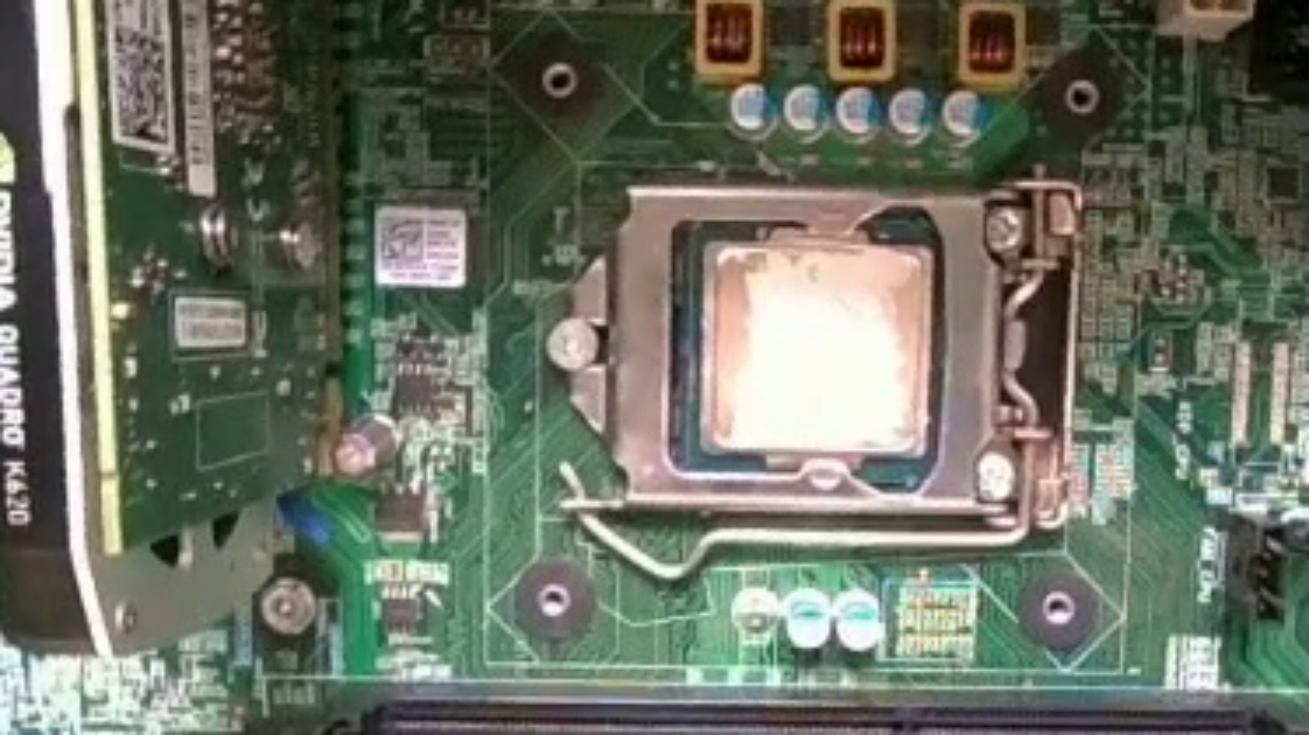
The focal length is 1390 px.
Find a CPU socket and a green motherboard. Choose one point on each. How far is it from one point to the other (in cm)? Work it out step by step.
CPU socket: at (831, 355), depth ≈ 19.8 cm
Green motherboard: at (740, 145), depth ≈ 19.9 cm
Offset across the image ≈ 3.3 cm
Depth offset = 19.9 − 19.8 = 0.1 cm
Distance = √(offset across the image² + depth offset²) = √(3.3² + 0.1²) = 3.3 cm
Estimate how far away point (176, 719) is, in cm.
20.6
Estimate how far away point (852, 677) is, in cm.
20.8
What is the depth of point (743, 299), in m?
0.196
